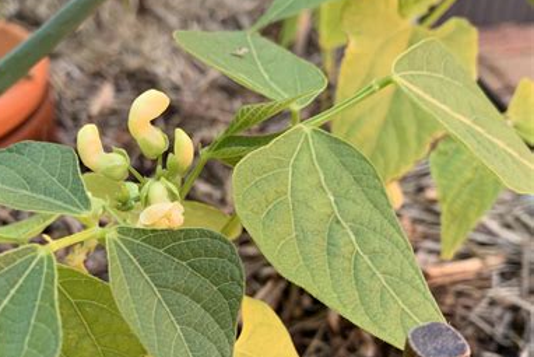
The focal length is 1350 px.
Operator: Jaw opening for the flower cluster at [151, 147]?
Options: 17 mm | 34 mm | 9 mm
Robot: 34 mm
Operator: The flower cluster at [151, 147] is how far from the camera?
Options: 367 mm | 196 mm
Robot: 367 mm
